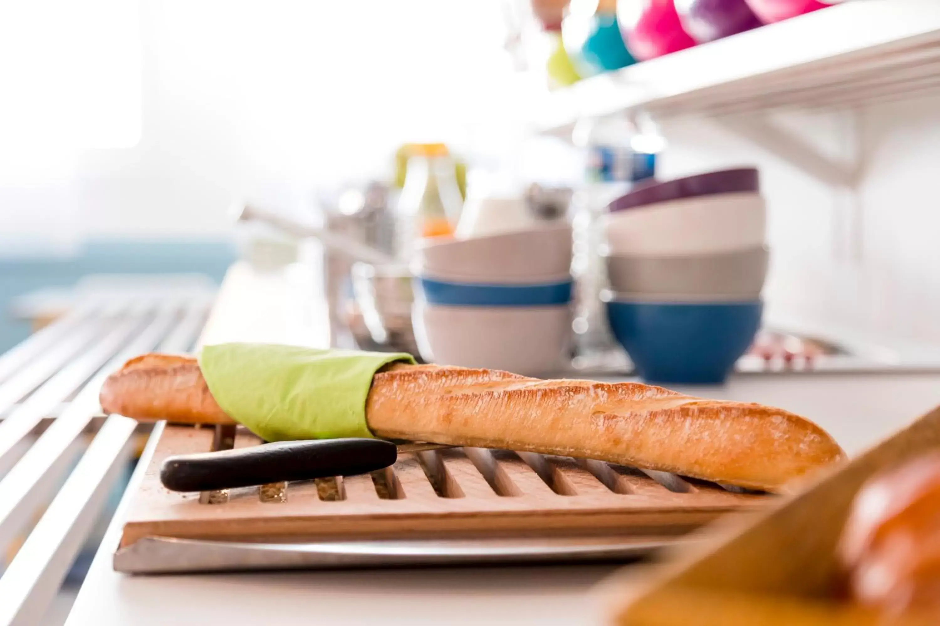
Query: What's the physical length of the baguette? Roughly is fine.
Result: Roughly 19in.
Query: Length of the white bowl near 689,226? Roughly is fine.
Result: Roughly 6in.
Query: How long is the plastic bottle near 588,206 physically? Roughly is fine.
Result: Roughly 11in.
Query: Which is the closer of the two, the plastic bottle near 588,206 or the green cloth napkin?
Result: The green cloth napkin.
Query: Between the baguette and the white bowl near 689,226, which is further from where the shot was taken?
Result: The white bowl.
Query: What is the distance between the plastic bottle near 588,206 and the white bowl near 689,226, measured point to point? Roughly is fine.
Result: Roughly 14in.
